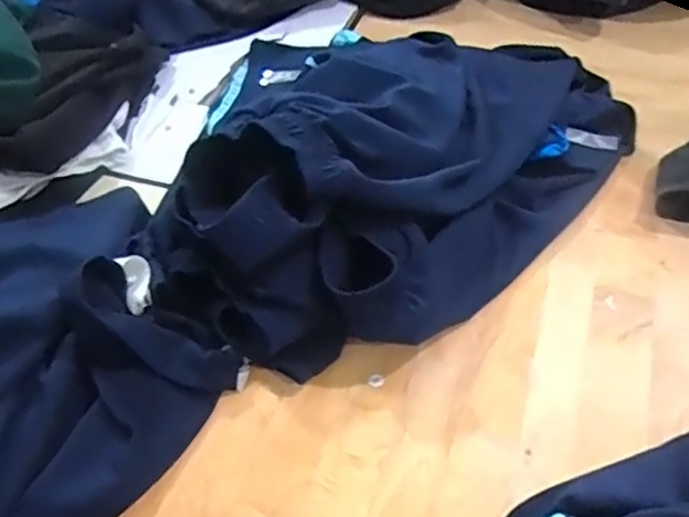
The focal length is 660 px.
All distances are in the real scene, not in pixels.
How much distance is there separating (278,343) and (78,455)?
178mm

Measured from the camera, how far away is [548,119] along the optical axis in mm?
740

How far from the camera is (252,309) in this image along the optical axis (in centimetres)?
56.3

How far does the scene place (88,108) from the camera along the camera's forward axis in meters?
0.777

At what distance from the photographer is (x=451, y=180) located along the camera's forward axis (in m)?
0.645

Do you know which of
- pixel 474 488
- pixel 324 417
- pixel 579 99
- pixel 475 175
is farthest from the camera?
pixel 579 99

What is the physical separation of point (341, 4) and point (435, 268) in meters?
0.587

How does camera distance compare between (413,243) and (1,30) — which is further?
(1,30)

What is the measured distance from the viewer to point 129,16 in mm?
970

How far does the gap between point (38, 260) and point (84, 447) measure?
198 mm

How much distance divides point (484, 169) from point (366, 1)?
17.64 inches

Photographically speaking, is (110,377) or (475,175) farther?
(475,175)

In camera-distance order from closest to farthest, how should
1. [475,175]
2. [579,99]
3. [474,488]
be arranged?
[474,488]
[475,175]
[579,99]

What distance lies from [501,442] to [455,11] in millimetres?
717

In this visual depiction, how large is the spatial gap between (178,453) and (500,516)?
10.05 inches

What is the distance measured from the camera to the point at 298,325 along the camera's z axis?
560mm

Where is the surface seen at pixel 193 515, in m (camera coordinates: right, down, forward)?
(-0.115, 0.196, 0.505)

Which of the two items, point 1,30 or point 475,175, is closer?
point 475,175

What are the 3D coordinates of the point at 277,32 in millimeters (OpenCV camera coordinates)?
(-100, -337, 993)

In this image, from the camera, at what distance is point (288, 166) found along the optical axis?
58.8 cm

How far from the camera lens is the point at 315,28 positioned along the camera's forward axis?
3.267ft

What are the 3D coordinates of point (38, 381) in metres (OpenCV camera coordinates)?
(-0.248, 0.100, 0.536)

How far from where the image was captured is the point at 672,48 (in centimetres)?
93.1
